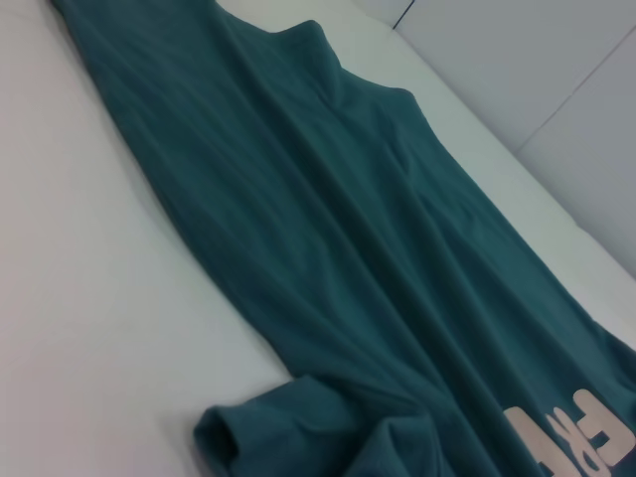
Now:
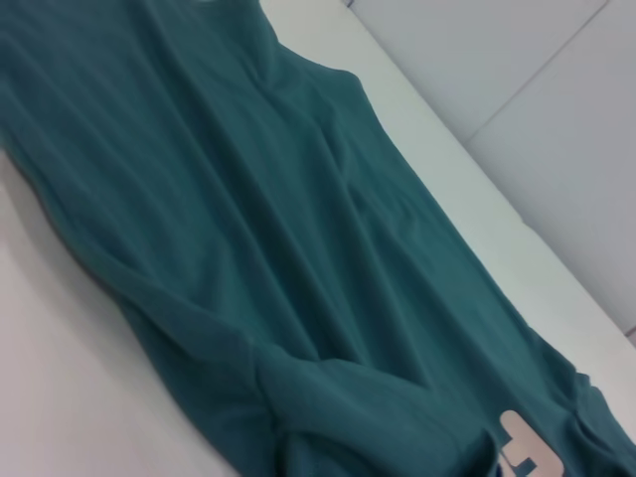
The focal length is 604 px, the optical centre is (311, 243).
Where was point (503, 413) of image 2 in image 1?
[576, 392]
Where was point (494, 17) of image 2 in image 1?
[537, 29]
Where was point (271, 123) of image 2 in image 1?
[343, 138]
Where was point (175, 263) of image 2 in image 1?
[287, 257]
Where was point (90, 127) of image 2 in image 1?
[208, 146]
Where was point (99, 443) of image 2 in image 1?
[257, 392]
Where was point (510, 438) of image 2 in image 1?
[583, 414]
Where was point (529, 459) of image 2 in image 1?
[602, 432]
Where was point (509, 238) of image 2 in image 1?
[565, 240]
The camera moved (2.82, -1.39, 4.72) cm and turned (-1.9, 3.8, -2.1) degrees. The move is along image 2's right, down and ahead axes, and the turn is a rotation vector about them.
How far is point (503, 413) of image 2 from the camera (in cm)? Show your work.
Same point in image 1: (576, 392)
Lens distortion: small
Without the rotation = (576, 392) rotated by (1.9, -3.8, 2.1) degrees = (523, 376)
Parallax in y = 376 - 413 = -37 px
Pixels from centre = 376 - 243 = 133 px
Depth = (focal length * move down - pixels from centre * move ahead) / parallax = (604 * (-1.39) - 133 * 4.72) / (-37) = (-839.56 - 627.76) / (-37) = -1467.32 / (-37) = 39.7 cm
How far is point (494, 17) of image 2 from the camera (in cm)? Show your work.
Same point in image 1: (537, 29)
Lens distortion: small
Without the rotation = (537, 29) rotated by (1.9, -3.8, 2.1) degrees = (503, 19)
Parallax in x = 503 - 494 = 9 px, too small to triangulate
Estimated depth ~ 100.3 cm
